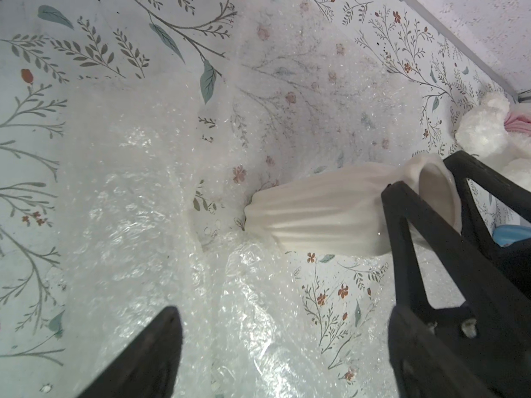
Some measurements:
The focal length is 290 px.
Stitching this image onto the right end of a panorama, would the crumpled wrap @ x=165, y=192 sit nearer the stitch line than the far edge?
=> Yes
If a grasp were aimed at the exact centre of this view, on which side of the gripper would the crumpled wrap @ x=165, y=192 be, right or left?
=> Left
